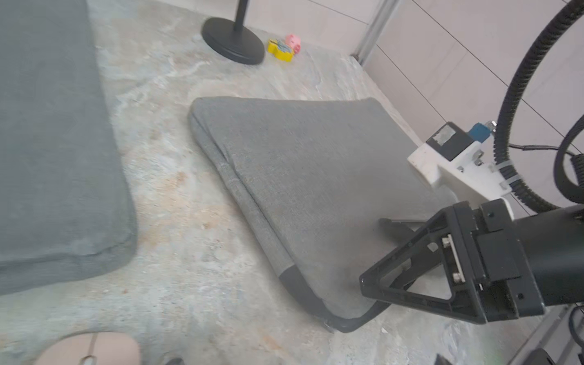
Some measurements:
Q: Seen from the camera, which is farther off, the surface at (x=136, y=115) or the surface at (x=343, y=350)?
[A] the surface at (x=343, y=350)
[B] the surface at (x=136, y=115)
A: [B] the surface at (x=136, y=115)
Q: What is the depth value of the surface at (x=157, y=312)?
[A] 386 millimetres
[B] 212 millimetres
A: [B] 212 millimetres
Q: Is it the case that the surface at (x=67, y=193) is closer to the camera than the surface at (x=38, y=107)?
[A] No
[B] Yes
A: [B] Yes
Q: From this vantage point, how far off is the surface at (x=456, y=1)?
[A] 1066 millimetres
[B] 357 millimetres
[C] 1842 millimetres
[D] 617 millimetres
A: [D] 617 millimetres
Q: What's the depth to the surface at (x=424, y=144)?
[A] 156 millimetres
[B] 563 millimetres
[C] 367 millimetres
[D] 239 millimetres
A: [D] 239 millimetres
